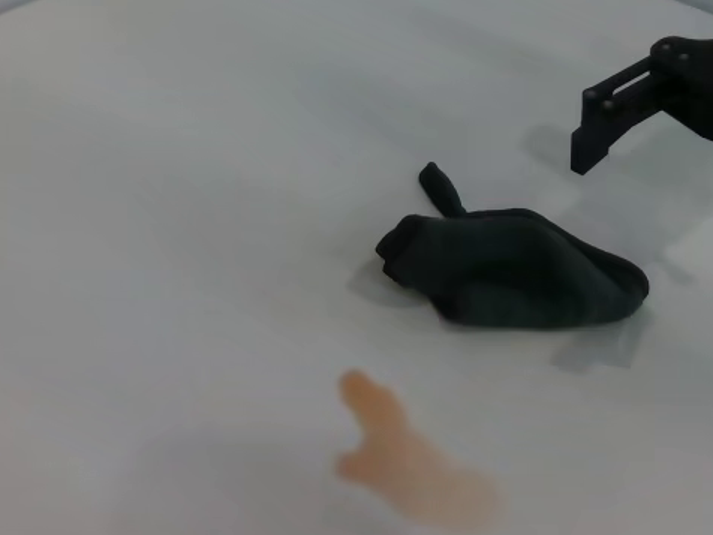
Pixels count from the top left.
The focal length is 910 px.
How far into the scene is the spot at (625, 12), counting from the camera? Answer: 31.7 inches
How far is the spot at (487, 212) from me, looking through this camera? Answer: 18.3 inches
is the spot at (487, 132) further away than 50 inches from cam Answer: no
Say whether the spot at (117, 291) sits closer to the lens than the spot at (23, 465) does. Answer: no
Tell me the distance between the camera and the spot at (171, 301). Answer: 15.2 inches
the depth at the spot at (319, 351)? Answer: 15.2 inches
